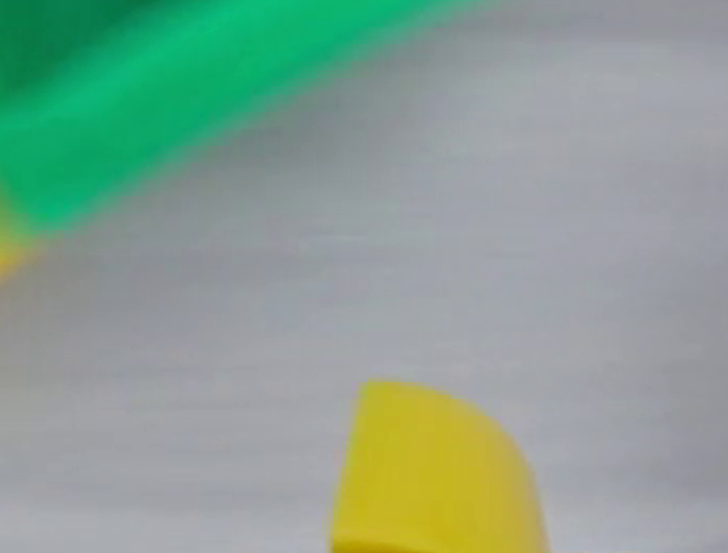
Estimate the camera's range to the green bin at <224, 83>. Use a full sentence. Seen from the camera, the green bin at <224, 83> lies at a depth of 0.18 m.
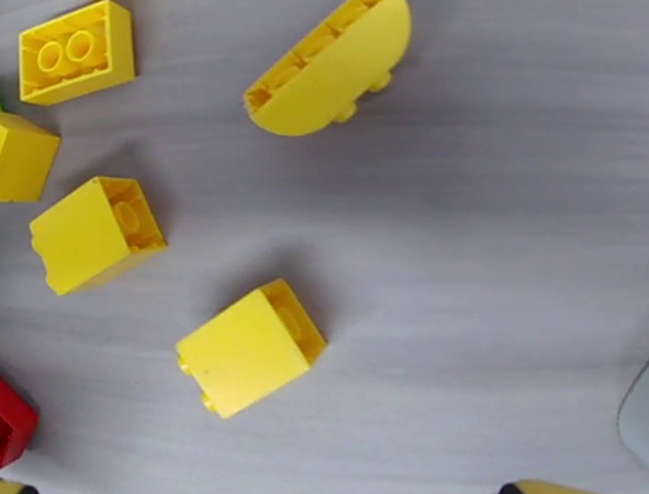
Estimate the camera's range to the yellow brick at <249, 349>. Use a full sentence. Seen from the camera, the yellow brick at <249, 349> lies at a depth of 0.18 m.
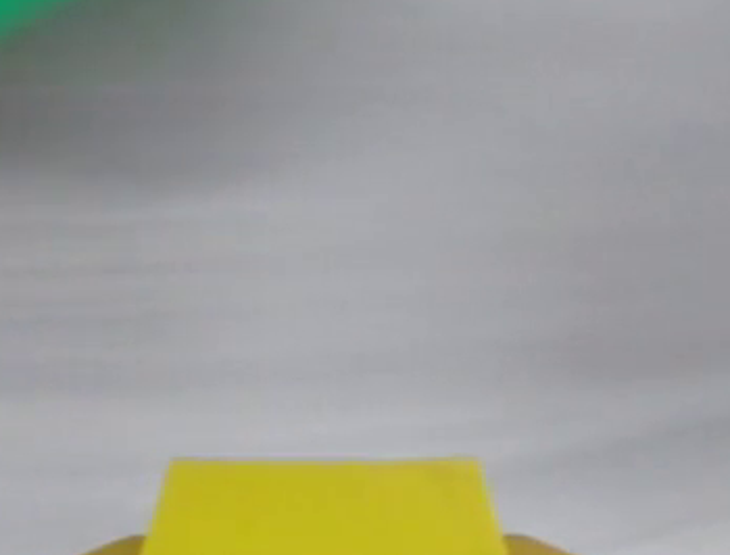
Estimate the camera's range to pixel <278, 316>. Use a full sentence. Seen from the camera, pixel <278, 316> lies at a depth of 0.19 m.
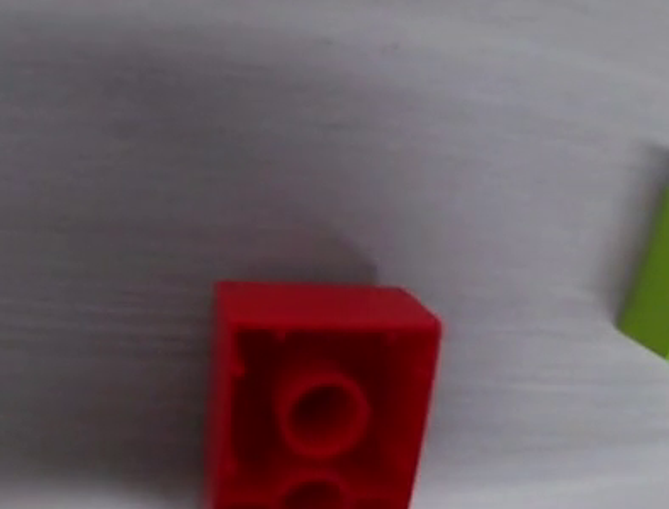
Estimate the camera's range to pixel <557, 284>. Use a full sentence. Seen from the camera, pixel <557, 284> lies at a depth of 0.13 m.
